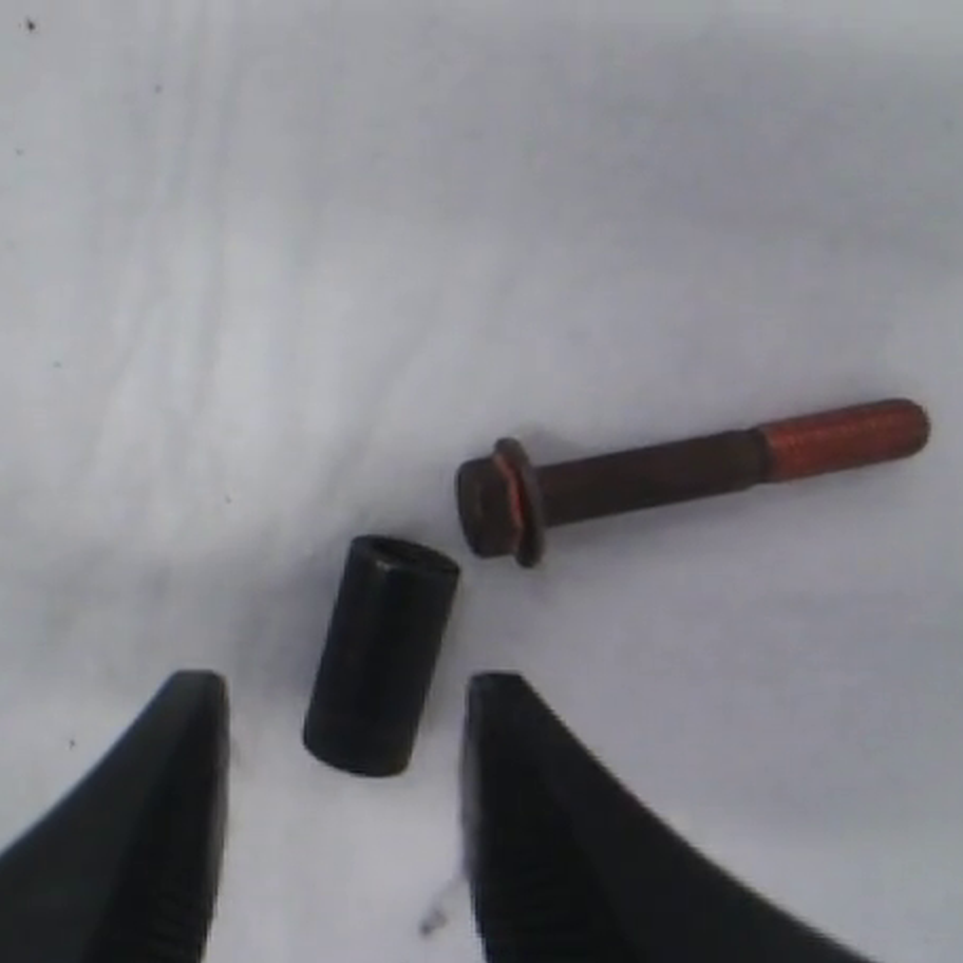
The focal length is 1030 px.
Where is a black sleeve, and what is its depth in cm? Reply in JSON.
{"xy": [385, 657], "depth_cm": 16.1}
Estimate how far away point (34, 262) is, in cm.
16.5
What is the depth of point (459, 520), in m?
0.174
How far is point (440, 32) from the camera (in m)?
0.162
